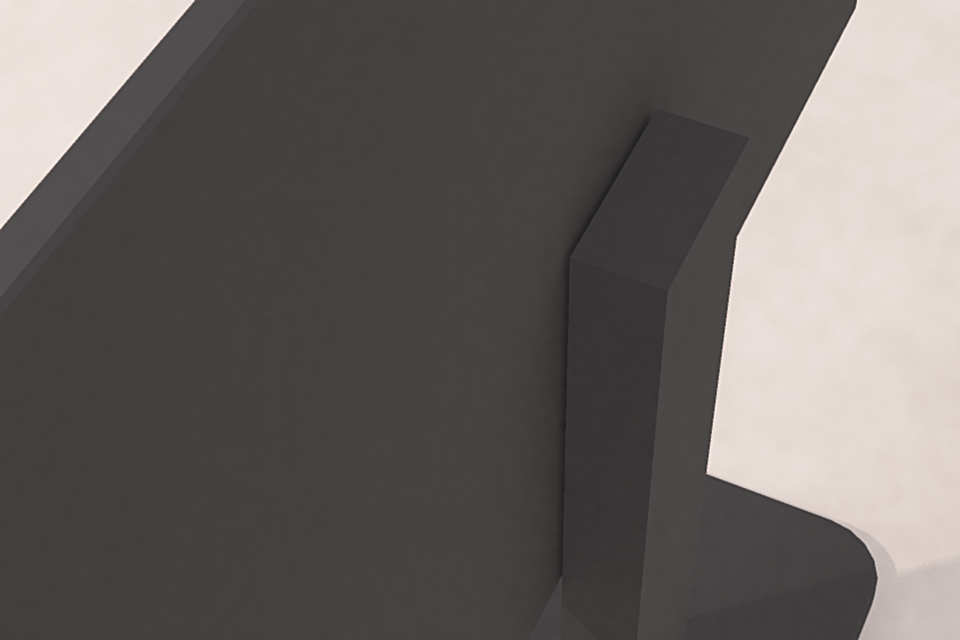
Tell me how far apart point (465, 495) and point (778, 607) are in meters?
0.289

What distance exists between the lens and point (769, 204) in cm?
82.7

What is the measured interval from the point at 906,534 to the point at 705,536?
0.080 metres

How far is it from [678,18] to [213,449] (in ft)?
0.731

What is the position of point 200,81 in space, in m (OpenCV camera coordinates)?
(-0.037, -0.031, 0.243)

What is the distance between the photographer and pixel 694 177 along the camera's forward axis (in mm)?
455

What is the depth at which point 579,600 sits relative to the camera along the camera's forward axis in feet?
1.829

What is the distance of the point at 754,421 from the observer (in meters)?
0.752

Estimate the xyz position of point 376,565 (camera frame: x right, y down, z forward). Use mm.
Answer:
(-21, 51, 384)

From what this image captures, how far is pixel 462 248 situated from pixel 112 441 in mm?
126

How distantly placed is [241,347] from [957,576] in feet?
1.584

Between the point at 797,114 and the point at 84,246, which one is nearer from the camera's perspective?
the point at 84,246

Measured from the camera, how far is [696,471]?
558 millimetres

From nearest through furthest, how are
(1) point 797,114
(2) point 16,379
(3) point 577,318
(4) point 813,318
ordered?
1. (2) point 16,379
2. (3) point 577,318
3. (1) point 797,114
4. (4) point 813,318

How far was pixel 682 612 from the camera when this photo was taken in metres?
0.630

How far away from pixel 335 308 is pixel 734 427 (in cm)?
45.6

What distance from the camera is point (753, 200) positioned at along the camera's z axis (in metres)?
0.648

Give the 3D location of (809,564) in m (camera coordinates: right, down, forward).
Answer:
(0.124, 0.092, 0.697)

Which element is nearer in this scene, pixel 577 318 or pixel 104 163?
pixel 104 163

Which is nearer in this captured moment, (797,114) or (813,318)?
(797,114)

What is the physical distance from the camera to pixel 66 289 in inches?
9.02

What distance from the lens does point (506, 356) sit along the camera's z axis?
0.422m

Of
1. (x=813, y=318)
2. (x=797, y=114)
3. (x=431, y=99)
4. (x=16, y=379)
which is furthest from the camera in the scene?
(x=813, y=318)
